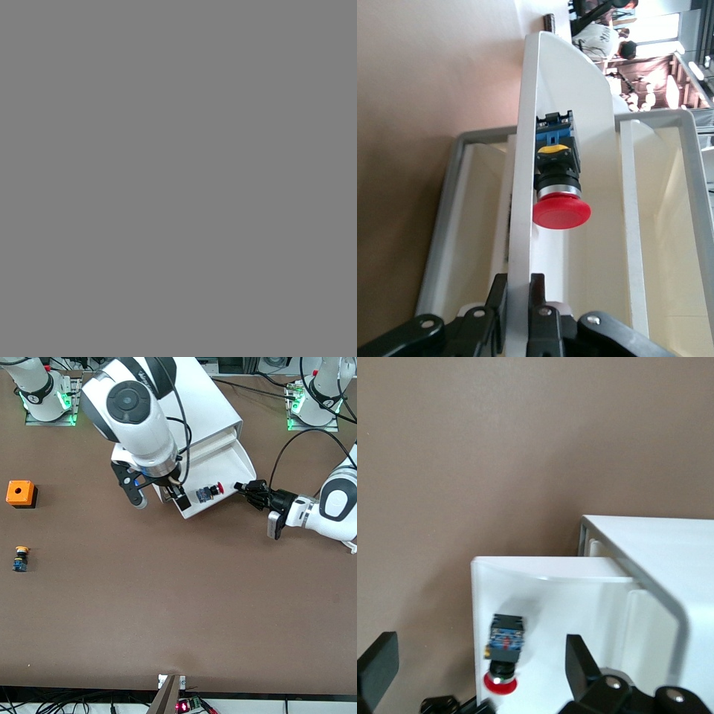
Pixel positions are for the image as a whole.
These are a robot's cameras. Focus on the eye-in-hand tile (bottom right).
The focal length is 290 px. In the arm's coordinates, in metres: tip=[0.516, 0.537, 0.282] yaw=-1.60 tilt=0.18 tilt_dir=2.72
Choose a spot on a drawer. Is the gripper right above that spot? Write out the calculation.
Drawer: at (561, 606)
Going straight down, the gripper lands at: (499, 561)
Offset right in the image ≈ 0.062 m
Offset up in the image ≈ -0.046 m
Image right, in the arm's axes = (cos(yaw), sin(yaw)) = (cos(-1.60), sin(-1.60)) = (-0.029, -1.000)
Image up, in the arm's axes = (-sin(yaw), cos(yaw)) = (1.000, -0.029)
Move = offset right · image right + offset up · image up = 0.062 · (-0.029, -1.000) + (-0.046) · (1.000, -0.029) = (-0.048, -0.061) m
New position = tip + move = (0.516, 0.537) + (-0.048, -0.061) = (0.468, 0.476) m
Length of the move = √((-0.048)² + (-0.061)²) = 0.078 m
Lined up (within 0.02 m)? 0.078 ≥ 0.02, so no
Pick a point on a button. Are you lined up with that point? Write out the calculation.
Button: at (503, 652)
Going straight down, the gripper lands at: (499, 561)
Offset right in the image ≈ 0.005 m
Offset up in the image ≈ -0.089 m
Image right, in the arm's axes = (cos(yaw), sin(yaw)) = (cos(-1.60), sin(-1.60)) = (-0.029, -1.000)
Image up, in the arm's axes = (-sin(yaw), cos(yaw)) = (1.000, -0.029)
Move = offset right · image right + offset up · image up = 0.005 · (-0.029, -1.000) + (-0.089) · (1.000, -0.029) = (-0.089, -0.002) m
New position = tip + move = (0.516, 0.537) + (-0.089, -0.002) = (0.427, 0.535) m
Length of the move = √((-0.089)² + (-0.002)²) = 0.089 m
Lined up (within 0.02 m)? 0.089 ≥ 0.02, so no
